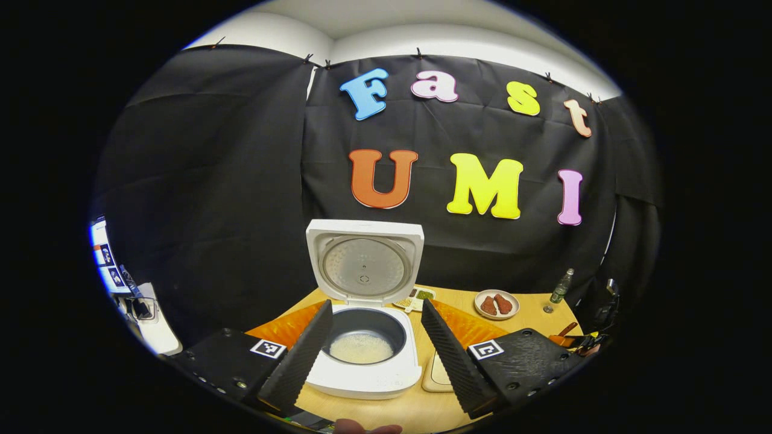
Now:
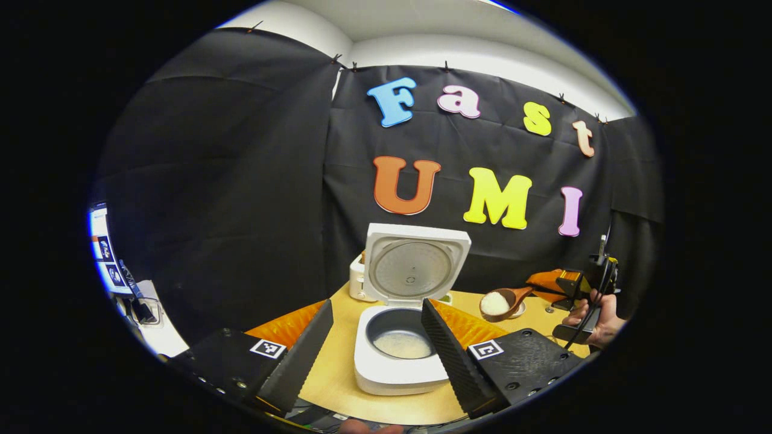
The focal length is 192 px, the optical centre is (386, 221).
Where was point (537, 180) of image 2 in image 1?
[529, 164]
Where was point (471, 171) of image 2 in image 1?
[453, 158]
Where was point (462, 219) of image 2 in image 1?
[445, 210]
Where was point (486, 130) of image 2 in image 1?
[466, 114]
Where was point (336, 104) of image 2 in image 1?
[310, 103]
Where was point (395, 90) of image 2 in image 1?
[368, 82]
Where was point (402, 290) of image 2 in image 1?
[359, 289]
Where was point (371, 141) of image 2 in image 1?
[346, 135]
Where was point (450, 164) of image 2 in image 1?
[429, 152]
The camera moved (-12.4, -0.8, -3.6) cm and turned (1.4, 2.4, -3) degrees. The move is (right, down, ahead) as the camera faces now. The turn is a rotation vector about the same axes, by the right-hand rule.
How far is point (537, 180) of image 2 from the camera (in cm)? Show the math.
Same point in image 1: (529, 164)
Lens distortion: too large to triangulate
Estimated depth ~ 67.6 cm
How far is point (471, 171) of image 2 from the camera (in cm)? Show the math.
Same point in image 1: (453, 158)
Lens distortion: too large to triangulate
Estimated depth ~ 77.4 cm
